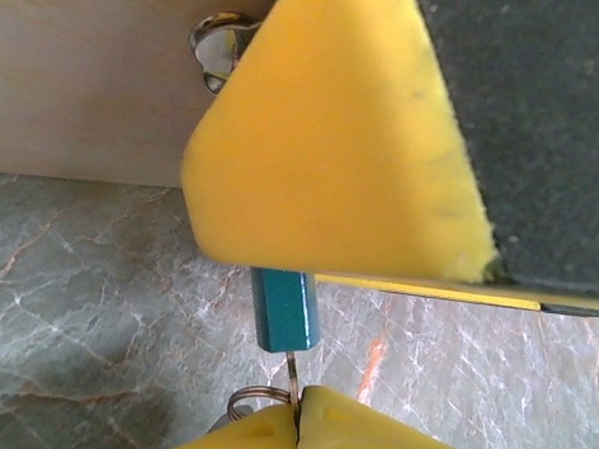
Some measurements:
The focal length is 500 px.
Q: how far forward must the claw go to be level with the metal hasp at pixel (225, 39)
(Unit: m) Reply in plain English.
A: To be level with the metal hasp at pixel (225, 39), the gripper must still advance 0.014 m.
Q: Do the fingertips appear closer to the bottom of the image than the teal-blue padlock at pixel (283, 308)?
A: Yes.
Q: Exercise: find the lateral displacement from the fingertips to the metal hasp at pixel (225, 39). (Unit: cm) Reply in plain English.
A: The lateral offset of the metal hasp at pixel (225, 39) from the gripper fingertips is 1.2 cm left.
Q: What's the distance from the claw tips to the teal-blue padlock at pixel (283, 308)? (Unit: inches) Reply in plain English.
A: The Euclidean distance from the gripper fingertips to the teal-blue padlock at pixel (283, 308) is 1.0 in.
